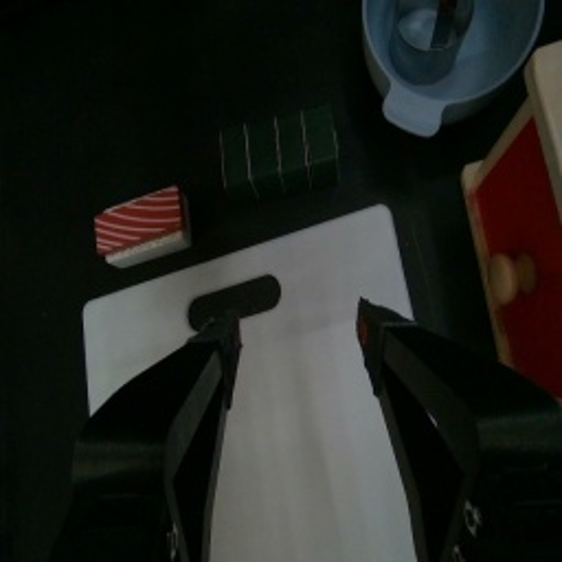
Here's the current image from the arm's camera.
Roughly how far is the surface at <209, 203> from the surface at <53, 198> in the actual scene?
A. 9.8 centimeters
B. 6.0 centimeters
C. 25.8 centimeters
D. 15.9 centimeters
D
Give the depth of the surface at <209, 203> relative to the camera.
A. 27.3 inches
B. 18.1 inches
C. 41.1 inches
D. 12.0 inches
D
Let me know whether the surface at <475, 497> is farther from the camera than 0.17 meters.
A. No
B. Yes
A
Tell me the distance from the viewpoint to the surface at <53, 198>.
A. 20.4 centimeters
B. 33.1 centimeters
B
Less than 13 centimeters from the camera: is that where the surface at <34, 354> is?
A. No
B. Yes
A
